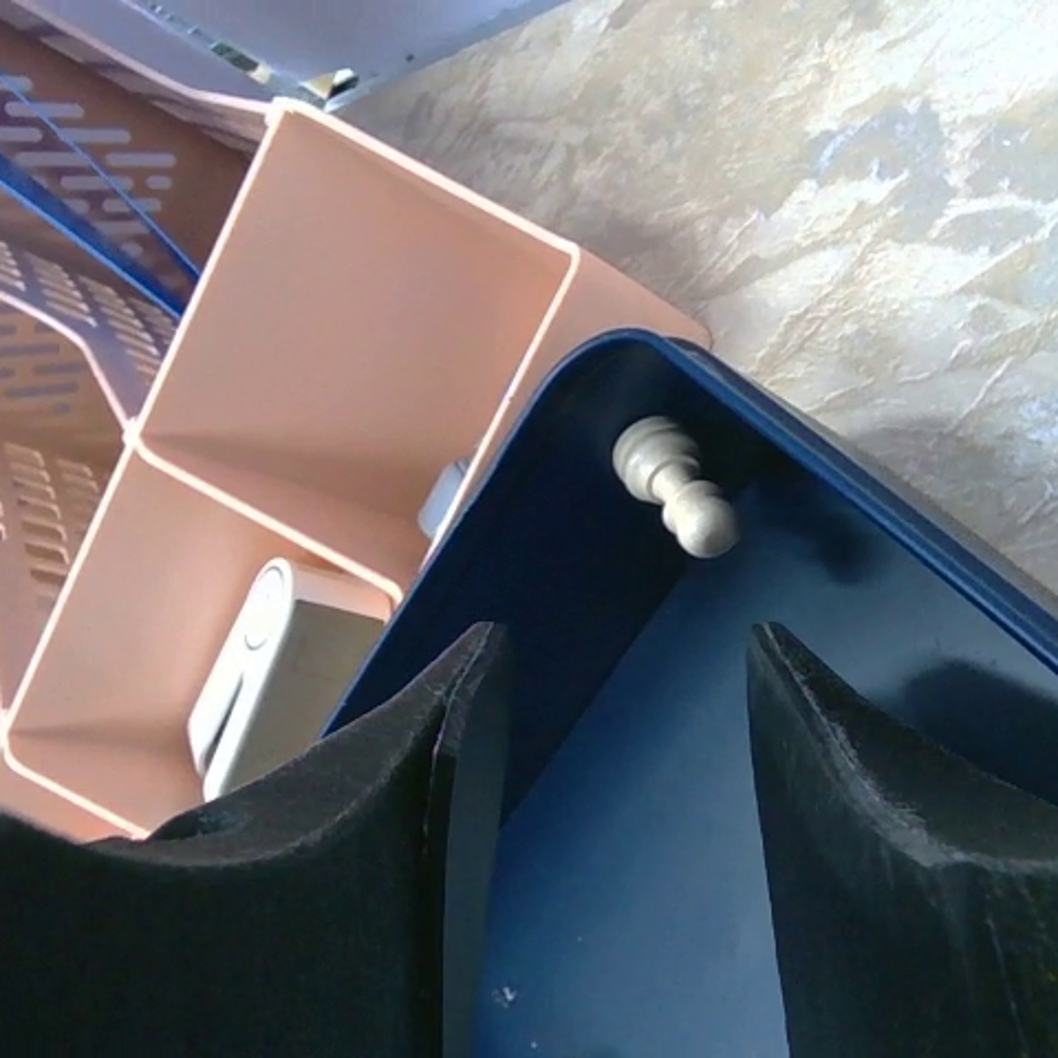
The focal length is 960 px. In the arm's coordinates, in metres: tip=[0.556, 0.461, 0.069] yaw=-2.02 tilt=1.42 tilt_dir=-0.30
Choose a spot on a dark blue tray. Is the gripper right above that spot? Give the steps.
Dark blue tray: at (629, 964)
Where the gripper would land: (793, 700)
Error right in the picture ≈ -0.044 m
Error up in the picture ≈ -0.044 m
Picture right, in the arm's axes = (cos(yaw), sin(yaw)) = (cos(-2.02), sin(-2.02)) = (-0.434, -0.901)
Picture up, in the arm's axes = (-sin(yaw), cos(yaw)) = (0.901, -0.434)
Move = error right * picture right + error up * picture up = -0.044 * (-0.434, -0.901) + (-0.044) * (0.901, -0.434) = (-0.021, 0.059) m
Target = tip + move = (0.556, 0.461) + (-0.021, 0.059) = (0.535, 0.520) m
Distance to move = sqrt((-0.021)^2 + 0.059^2) = 0.063 m
Lined up (within 0.02 m)? 0.063 >= 0.02, so no
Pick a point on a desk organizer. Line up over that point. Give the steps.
Desk organizer: at (389, 309)
Where the gripper would land: (793, 700)
Error right in the picture ≈ -0.073 m
Error up in the picture ≈ 0.103 m
Picture right, in the arm's axes = (cos(yaw), sin(yaw)) = (cos(-2.02), sin(-2.02)) = (-0.434, -0.901)
Picture up, in the arm's axes = (-sin(yaw), cos(yaw)) = (0.901, -0.434)
Move = error right * picture right + error up * picture up = -0.073 * (-0.434, -0.901) + 0.103 * (0.901, -0.434) = (0.124, 0.021) m
Target = tip + move = (0.556, 0.461) + (0.124, 0.021) = (0.680, 0.482) m
Distance to move = sqrt(0.124^2 + 0.021^2) = 0.126 m
Lined up before the move (within 0.02 m)? 0.126 >= 0.02, so no
